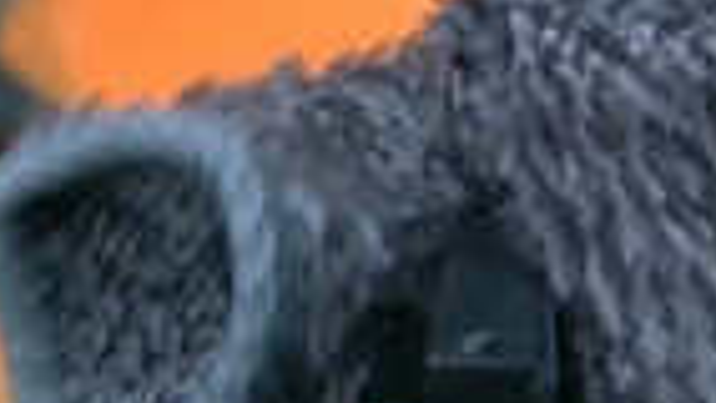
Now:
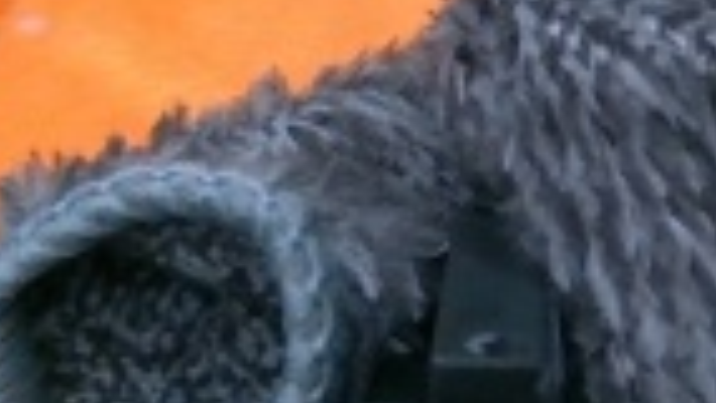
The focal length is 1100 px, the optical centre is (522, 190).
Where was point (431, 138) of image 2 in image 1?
moved
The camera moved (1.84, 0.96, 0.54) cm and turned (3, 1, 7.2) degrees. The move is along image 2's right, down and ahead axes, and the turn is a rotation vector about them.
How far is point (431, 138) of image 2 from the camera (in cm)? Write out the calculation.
Same point in image 1: it moved, so can't triangulate
Depth ≈ 9.1 cm
